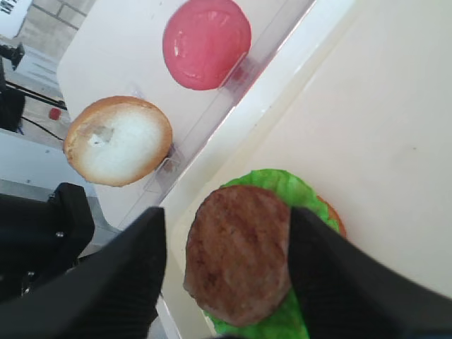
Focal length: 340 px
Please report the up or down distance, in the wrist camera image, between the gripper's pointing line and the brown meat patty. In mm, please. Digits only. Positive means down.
83
